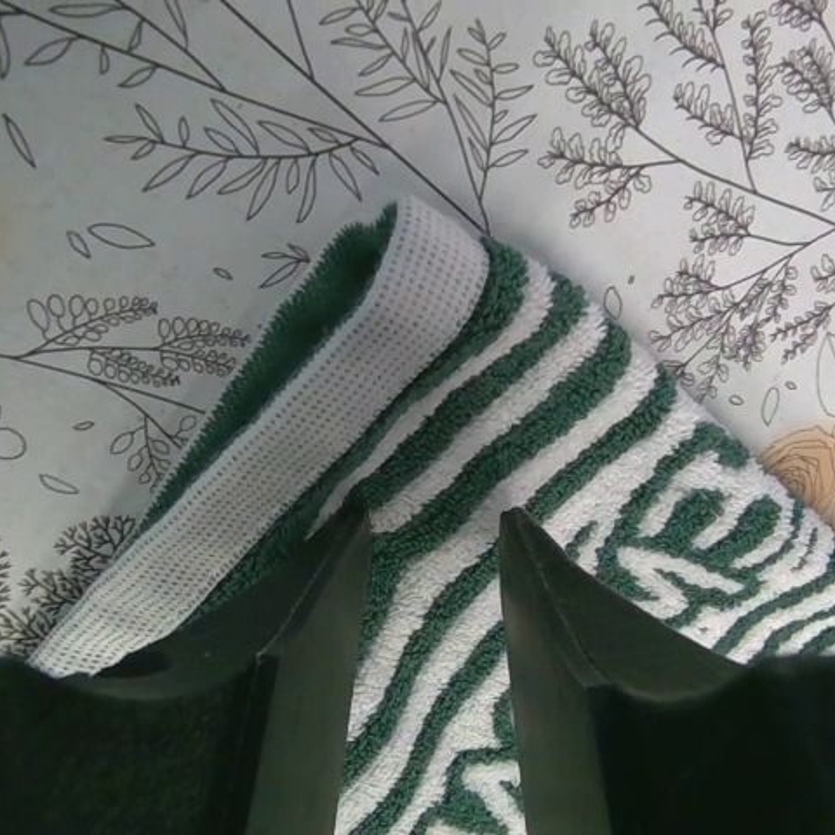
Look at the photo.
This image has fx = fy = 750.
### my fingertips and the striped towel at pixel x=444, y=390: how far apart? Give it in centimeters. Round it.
about 3 cm

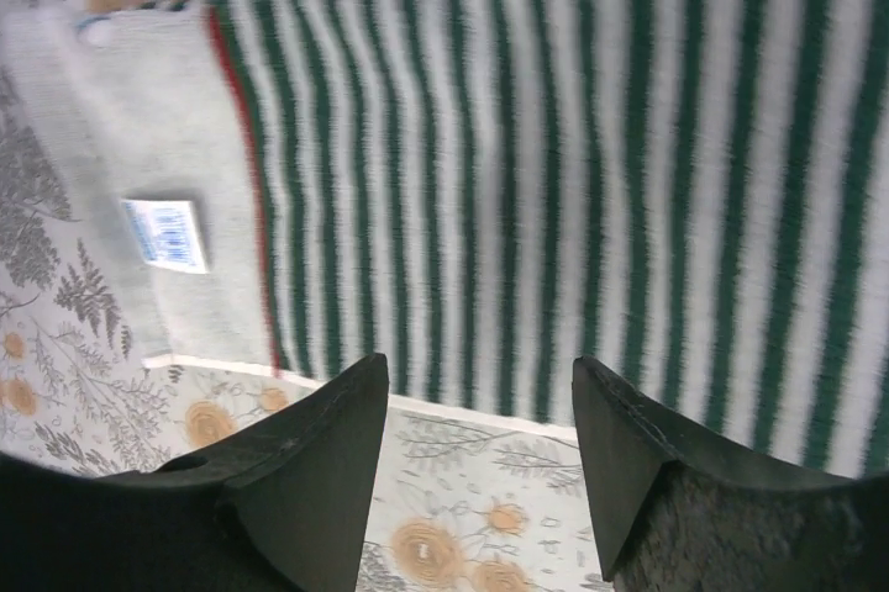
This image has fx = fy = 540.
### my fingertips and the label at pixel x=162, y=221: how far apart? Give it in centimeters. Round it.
about 21 cm

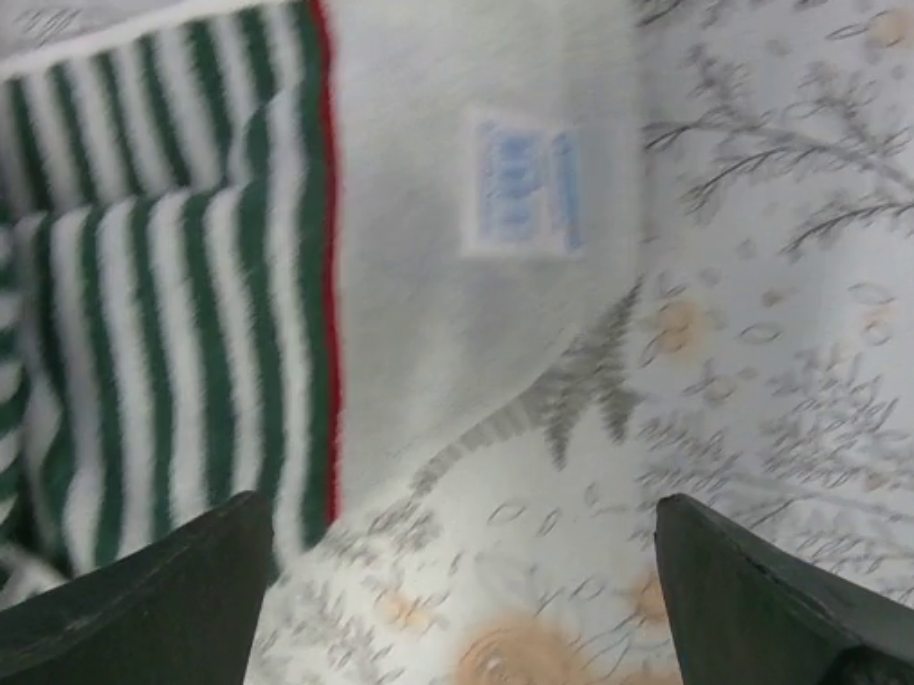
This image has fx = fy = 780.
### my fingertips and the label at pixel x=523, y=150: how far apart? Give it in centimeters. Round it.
about 12 cm

